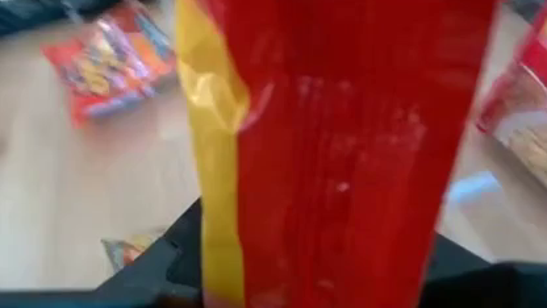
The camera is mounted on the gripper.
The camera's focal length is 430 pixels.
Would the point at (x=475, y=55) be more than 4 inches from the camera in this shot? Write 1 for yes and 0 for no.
0
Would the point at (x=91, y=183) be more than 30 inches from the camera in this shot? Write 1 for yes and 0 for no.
0
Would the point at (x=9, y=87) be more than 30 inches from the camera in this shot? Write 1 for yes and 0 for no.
0
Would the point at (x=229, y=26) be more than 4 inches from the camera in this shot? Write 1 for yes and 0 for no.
0
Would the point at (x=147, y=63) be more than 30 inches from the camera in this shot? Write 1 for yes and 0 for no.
0
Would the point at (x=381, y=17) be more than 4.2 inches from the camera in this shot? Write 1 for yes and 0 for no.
0
